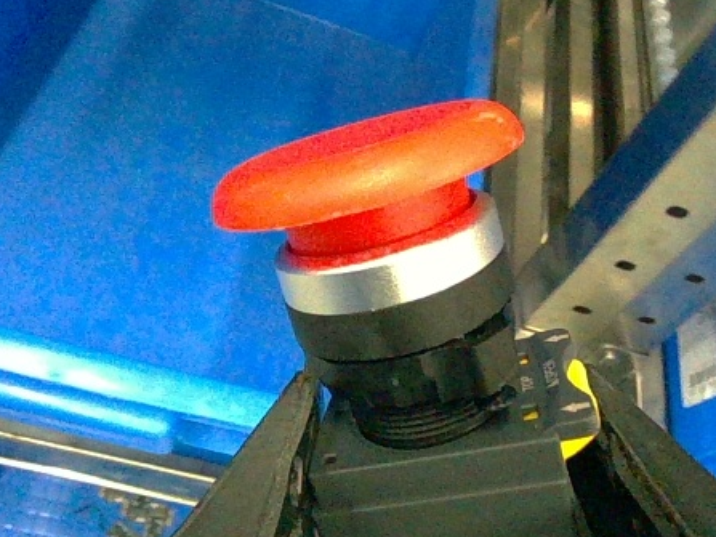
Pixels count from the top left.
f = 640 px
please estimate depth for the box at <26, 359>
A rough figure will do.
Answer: It's roughly 24 centimetres from the lens.
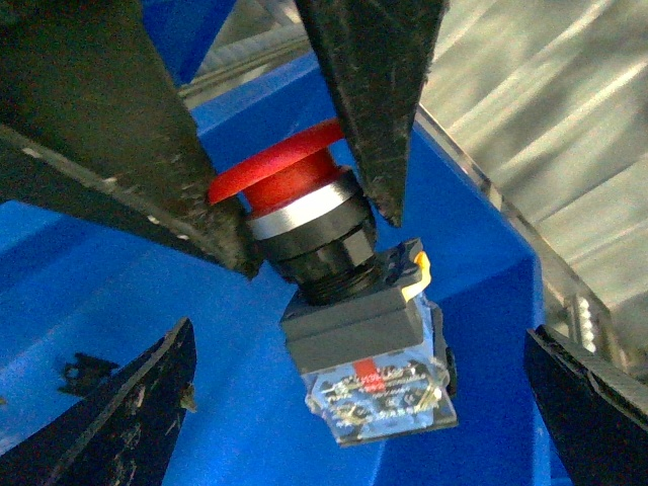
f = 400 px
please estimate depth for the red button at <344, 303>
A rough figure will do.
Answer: It's roughly 9 centimetres from the lens.
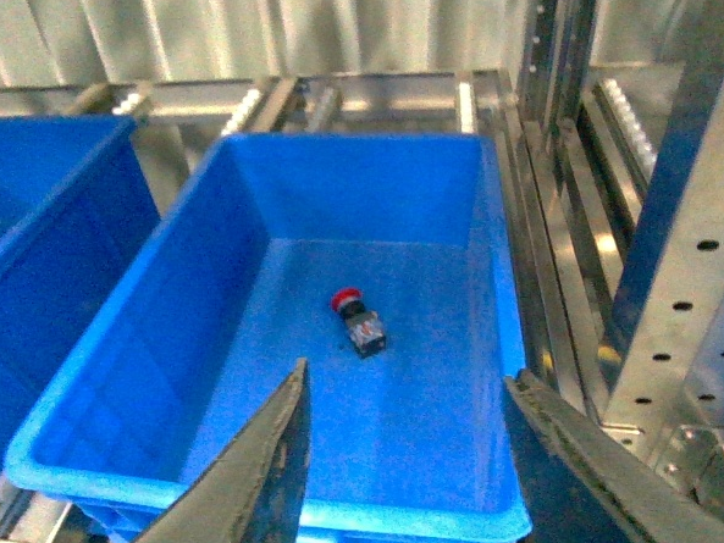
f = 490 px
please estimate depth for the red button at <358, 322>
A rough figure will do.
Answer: It's roughly 56 centimetres from the lens.
